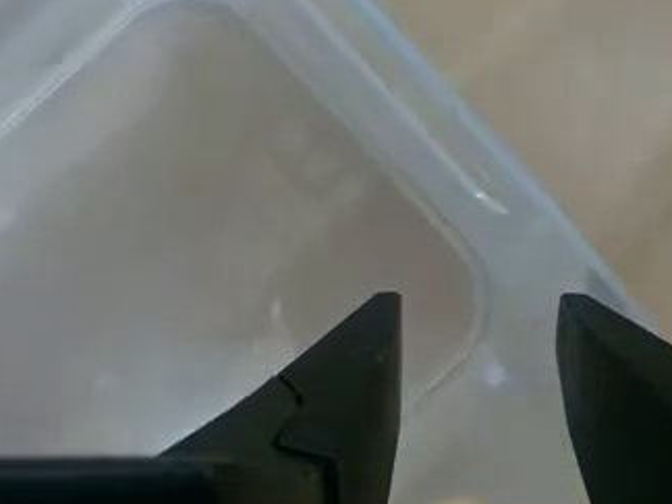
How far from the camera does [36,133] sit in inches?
6.80

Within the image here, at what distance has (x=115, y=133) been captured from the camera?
0.172 metres

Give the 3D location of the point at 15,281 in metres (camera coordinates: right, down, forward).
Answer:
(-0.077, 0.007, 0.176)

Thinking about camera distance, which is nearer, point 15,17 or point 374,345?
point 374,345

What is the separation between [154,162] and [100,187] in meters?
0.014

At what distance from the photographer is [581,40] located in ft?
0.533

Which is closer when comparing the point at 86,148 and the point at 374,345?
the point at 374,345

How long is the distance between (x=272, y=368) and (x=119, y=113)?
2.89 inches

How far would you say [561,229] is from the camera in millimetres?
168

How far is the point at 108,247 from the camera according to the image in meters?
0.175

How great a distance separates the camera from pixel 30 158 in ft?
0.569

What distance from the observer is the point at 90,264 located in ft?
0.575

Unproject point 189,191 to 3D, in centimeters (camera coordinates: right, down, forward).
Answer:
(-3.5, -1.5, 17.2)

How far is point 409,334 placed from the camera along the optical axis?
0.566 ft

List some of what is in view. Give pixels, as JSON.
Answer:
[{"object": "clear tupperware", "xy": [77, 185]}]

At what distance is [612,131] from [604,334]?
9.7 cm

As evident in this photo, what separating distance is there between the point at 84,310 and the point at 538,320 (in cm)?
11.4

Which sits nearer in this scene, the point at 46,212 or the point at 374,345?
the point at 374,345
